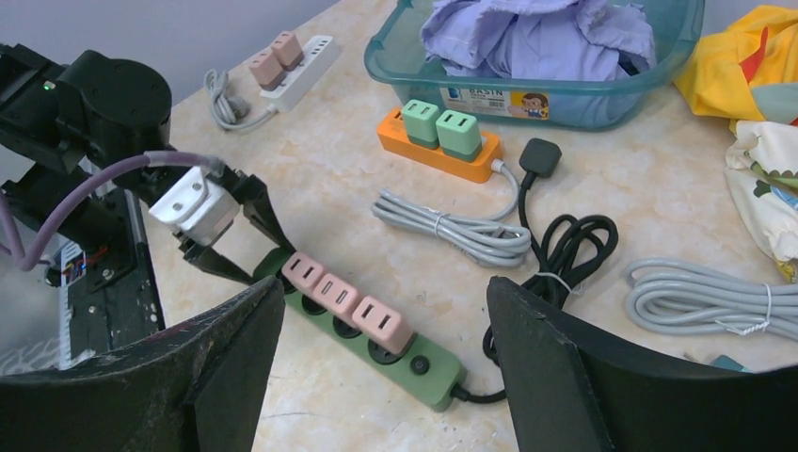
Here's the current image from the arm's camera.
The width of the teal adapter at <458, 134> is 0.046 metres.
Of the orange power strip at <474, 169> and the green socket strip at <427, 371>, the lower depth value goes to the green socket strip.
The distance from the camera to the teal adapter at <458, 134> is 0.416 metres.
The actual distance between the green socket strip at <427, 371> and the orange power strip at <474, 169> is close to 0.222 metres.
